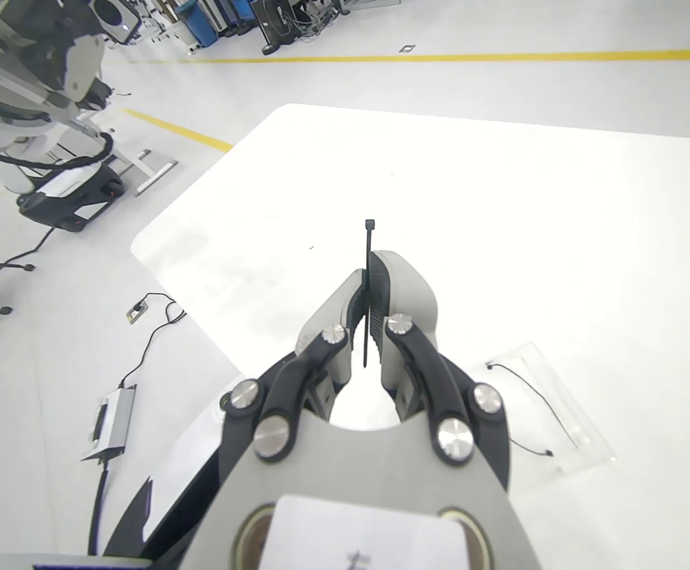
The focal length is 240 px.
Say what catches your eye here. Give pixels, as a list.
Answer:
- clear plastic tray [549,372]

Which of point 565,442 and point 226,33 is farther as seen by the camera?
point 226,33

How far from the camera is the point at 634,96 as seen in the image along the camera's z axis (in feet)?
4.060

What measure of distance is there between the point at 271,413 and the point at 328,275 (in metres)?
0.322

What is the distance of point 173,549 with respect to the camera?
49.4cm

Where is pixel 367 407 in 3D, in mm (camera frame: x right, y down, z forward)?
(2, 162, 275)

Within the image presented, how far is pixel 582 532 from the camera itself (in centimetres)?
19.0

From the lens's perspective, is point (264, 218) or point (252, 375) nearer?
point (252, 375)

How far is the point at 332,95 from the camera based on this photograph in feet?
7.011

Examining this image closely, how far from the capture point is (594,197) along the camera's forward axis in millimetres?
328

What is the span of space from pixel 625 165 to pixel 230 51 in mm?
5196

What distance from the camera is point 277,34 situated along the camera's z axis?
10.108 feet

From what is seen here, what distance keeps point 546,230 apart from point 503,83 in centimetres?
182.8

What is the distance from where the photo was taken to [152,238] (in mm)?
566

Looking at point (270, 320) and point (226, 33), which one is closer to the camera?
point (270, 320)

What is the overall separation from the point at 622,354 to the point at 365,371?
265mm

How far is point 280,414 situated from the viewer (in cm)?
6.3

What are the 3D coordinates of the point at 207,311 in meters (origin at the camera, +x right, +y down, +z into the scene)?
(-0.271, 0.076, 0.411)
